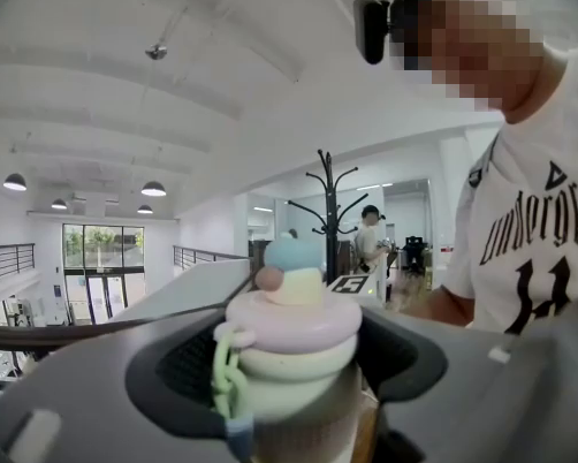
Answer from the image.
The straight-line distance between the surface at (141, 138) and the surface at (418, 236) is 7.5 m.
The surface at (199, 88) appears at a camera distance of 2.1 m.
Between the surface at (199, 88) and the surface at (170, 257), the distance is 5.7 m.
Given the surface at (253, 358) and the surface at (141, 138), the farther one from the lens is the surface at (141, 138).
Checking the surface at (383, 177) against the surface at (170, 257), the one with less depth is the surface at (383, 177).
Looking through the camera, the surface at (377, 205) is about 3.2 m away.
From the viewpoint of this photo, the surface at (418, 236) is 4.4 m away.
